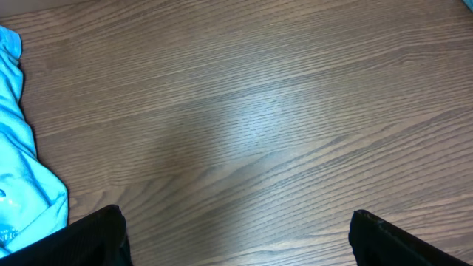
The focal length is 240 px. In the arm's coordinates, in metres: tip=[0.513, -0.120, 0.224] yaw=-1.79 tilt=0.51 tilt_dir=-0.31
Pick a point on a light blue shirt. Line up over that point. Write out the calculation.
Light blue shirt: at (33, 192)
Going straight down, the gripper lands at: (227, 168)
Gap right in the image ~ -0.236 m
Gap up in the image ~ -0.031 m
Image right, in the arm's axes = (cos(yaw), sin(yaw)) = (cos(-1.79), sin(-1.79)) = (-0.217, -0.976)
Image up, in the arm's axes = (-sin(yaw), cos(yaw)) = (0.976, -0.217)
Move = gap right * image right + gap up * image up = -0.236 * (-0.217, -0.976) + (-0.031) * (0.976, -0.217) = (0.021, 0.237) m
New position = tip + move = (0.513, -0.120) + (0.021, 0.237) = (0.534, 0.117) m
Distance to move = sqrt(0.021**2 + 0.237**2) = 0.238 m
Lined up before moving (within 0.02 m)? 0.238 >= 0.02, so no
